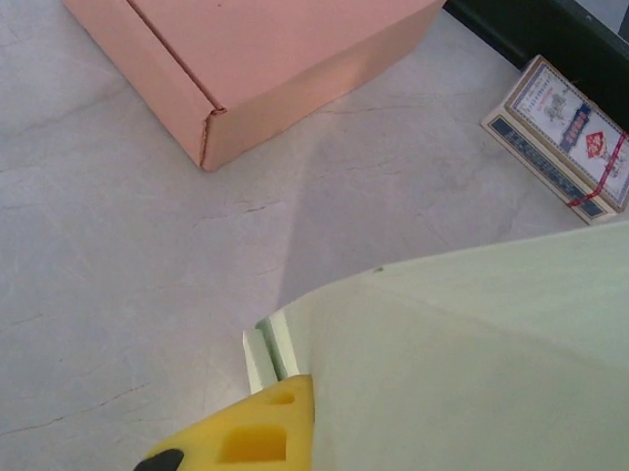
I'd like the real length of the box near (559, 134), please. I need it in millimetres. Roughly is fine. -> Approx. 88 mm
